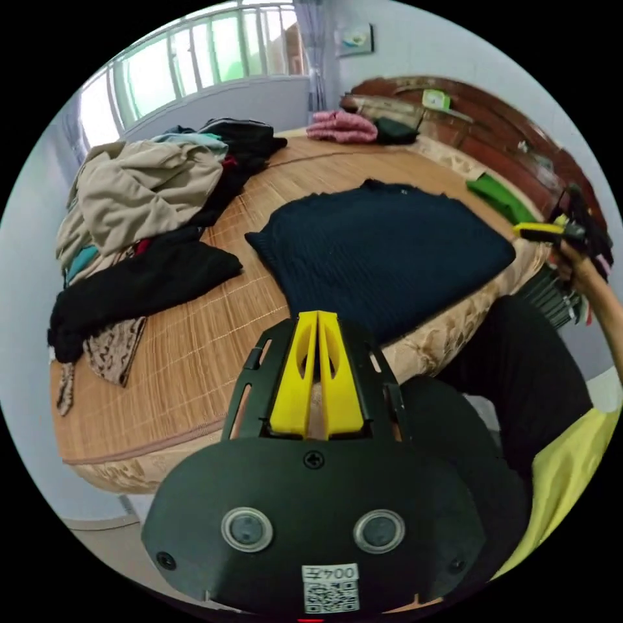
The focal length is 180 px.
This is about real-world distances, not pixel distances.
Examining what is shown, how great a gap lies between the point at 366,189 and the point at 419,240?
0.22 metres

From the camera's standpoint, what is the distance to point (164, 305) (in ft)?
0.81

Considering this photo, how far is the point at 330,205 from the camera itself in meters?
0.33

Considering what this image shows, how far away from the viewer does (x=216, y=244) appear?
1.044 feet

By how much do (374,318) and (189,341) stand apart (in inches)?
9.75

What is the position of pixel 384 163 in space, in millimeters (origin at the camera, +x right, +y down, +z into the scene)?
(263, -568, 503)

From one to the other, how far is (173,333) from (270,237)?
213 millimetres

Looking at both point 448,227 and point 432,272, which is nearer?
point 432,272

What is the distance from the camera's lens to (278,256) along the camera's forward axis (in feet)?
0.85

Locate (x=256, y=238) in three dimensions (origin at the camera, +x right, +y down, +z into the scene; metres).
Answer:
(-0.092, -0.127, 0.270)

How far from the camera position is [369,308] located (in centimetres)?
21.7

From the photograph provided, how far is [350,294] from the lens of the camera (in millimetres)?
227

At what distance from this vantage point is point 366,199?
13.27 inches

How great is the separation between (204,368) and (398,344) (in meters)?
0.24

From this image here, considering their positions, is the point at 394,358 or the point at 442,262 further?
the point at 442,262

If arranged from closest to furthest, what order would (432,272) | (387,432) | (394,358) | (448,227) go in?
(387,432) < (394,358) < (432,272) < (448,227)

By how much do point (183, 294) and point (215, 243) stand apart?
13.3cm

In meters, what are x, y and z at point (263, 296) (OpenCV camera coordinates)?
(-0.069, -0.029, 0.246)

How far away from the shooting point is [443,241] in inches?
10.69

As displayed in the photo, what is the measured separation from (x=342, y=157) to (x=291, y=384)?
2.591 ft

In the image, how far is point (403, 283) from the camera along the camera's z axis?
230 millimetres

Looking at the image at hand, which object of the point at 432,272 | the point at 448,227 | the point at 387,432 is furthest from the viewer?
the point at 448,227

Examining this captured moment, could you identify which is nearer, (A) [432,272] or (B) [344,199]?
(A) [432,272]
